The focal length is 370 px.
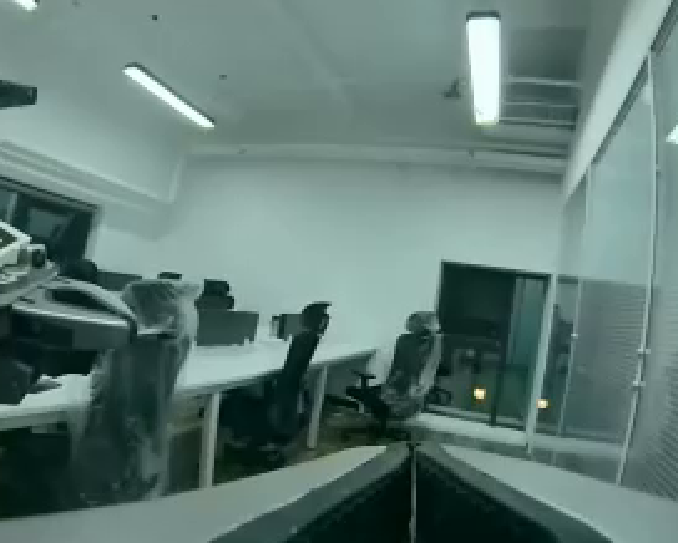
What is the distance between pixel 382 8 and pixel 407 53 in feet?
2.05

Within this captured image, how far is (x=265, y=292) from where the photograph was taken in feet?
16.17

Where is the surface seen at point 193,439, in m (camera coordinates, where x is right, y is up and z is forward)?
(-0.864, -0.961, 2.088)

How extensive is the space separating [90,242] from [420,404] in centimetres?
483.0

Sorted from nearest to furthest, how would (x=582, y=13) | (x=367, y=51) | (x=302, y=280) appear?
(x=582, y=13) < (x=367, y=51) < (x=302, y=280)

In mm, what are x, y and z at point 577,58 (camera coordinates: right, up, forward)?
(2216, 2091, 2859)

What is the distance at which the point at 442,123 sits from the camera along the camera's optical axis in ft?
13.73

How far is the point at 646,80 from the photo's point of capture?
114.3 centimetres

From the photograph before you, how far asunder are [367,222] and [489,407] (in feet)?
8.60

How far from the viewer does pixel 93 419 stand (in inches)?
41.98

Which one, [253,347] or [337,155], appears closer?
[253,347]

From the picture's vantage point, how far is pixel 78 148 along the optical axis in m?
4.37

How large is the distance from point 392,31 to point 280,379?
3126 millimetres

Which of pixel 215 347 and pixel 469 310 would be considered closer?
pixel 215 347

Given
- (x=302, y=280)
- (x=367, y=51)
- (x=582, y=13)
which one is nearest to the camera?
(x=582, y=13)

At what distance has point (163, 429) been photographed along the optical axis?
1.28m

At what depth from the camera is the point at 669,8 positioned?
840 millimetres

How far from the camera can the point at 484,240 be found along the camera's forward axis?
400.3 centimetres

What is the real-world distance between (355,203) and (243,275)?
5.850 ft

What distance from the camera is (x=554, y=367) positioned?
109.17 inches

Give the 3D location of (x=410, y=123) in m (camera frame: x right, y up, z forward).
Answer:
(0.829, 1.826, 4.369)

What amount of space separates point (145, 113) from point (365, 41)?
11.240 feet

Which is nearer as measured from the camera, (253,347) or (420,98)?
(253,347)
